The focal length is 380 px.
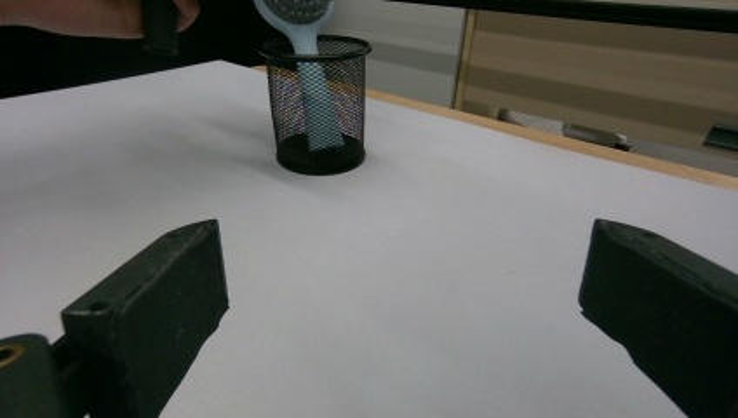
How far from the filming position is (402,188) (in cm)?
31.2

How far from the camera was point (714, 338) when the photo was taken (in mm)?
61

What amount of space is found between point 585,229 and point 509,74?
4.136 ft

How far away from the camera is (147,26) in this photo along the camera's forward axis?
0.283 m

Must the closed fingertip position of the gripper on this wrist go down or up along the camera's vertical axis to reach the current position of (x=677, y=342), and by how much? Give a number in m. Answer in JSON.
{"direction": "down", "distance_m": 0.017}

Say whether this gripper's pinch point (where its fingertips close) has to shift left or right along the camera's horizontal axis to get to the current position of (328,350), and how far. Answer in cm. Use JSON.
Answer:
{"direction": "left", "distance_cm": 2.8}

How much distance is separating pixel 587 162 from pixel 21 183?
49.2cm

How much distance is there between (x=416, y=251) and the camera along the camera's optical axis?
9.65 inches

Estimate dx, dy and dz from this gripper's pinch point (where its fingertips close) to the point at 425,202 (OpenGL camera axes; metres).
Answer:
(0.036, 0.011, -0.183)

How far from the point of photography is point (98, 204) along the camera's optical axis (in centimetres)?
27.7

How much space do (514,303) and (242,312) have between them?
14.7 cm

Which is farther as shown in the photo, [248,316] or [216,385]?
[248,316]

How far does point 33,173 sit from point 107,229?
124mm

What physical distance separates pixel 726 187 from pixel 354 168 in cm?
37.1

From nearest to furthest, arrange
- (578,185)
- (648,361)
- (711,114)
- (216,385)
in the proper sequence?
(648,361) < (216,385) < (578,185) < (711,114)

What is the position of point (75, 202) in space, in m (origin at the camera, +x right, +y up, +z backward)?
(-0.217, 0.004, -0.279)

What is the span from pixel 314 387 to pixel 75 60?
982mm

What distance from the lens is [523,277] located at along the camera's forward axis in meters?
0.227

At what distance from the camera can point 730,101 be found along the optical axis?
1.052 meters

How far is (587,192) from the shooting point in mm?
317

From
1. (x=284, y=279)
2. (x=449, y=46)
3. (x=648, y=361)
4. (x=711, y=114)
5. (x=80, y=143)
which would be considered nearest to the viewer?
(x=648, y=361)

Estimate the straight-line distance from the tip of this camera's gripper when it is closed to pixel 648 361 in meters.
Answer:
0.065

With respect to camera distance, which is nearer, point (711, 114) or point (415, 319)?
point (415, 319)

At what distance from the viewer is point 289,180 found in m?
0.318

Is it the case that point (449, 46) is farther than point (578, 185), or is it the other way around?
point (449, 46)

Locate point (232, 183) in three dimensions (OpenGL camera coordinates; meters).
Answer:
(-0.111, 0.020, -0.309)

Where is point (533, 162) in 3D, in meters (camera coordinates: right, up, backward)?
(0.158, 0.044, -0.362)
